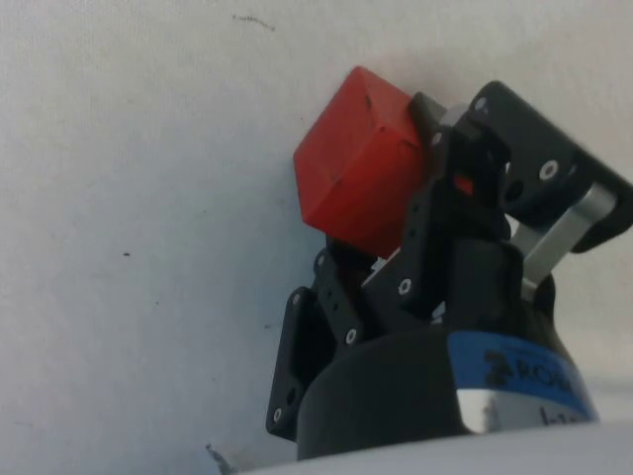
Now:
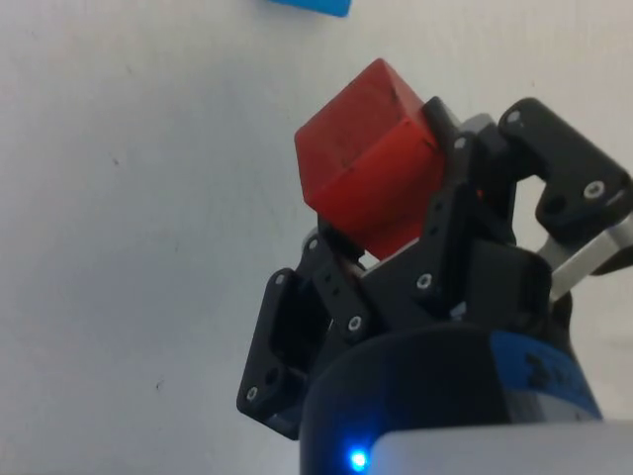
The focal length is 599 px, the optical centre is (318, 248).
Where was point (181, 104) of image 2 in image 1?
out of view
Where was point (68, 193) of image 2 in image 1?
out of view
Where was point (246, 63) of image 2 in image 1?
out of view
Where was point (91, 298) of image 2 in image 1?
out of view
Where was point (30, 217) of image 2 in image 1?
out of view
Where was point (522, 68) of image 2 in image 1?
out of view
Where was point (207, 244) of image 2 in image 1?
out of view
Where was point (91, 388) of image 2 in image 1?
out of view
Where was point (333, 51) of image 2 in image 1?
out of view
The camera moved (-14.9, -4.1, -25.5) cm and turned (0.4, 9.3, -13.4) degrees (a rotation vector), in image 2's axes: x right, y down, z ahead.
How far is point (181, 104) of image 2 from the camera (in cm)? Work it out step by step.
Match in image 1: out of view, so can't triangulate
Depth: about 40.5 cm
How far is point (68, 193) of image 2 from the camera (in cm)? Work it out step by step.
Match in image 1: out of view, so can't triangulate
Depth: about 43.7 cm
